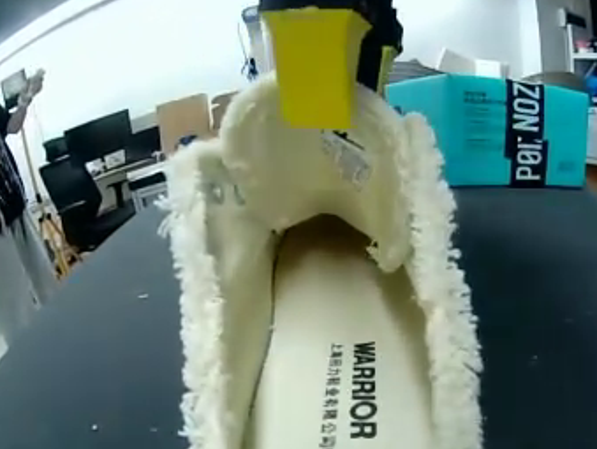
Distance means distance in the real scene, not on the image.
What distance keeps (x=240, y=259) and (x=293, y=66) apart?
0.066m

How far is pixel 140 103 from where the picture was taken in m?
2.966

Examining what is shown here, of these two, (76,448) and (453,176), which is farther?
(453,176)

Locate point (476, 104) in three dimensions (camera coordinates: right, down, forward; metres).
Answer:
(0.202, -0.156, 0.393)

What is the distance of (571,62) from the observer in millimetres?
2754

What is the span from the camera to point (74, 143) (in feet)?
8.114

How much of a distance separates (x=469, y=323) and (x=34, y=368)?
0.268m

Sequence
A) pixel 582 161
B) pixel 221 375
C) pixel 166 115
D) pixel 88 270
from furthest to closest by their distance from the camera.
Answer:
pixel 166 115 → pixel 582 161 → pixel 88 270 → pixel 221 375

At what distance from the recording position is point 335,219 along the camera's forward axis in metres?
0.172

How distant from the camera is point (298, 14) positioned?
80 mm

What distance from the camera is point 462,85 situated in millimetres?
387

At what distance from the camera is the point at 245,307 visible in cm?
12.0

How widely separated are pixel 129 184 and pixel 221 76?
1.972 m

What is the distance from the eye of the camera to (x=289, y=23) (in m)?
0.083

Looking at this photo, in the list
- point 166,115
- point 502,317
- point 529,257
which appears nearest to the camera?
point 502,317

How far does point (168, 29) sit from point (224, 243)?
11.413 ft

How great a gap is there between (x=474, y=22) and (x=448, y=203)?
3.896m

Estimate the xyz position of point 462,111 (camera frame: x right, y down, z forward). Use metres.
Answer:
(0.185, -0.145, 0.398)

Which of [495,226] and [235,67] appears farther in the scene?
[235,67]

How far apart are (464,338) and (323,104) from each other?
0.249 feet

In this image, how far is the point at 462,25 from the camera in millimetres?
2993

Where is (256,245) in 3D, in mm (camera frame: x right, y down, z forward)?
(-16, 8, 145)

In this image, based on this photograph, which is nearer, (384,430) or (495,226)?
(384,430)
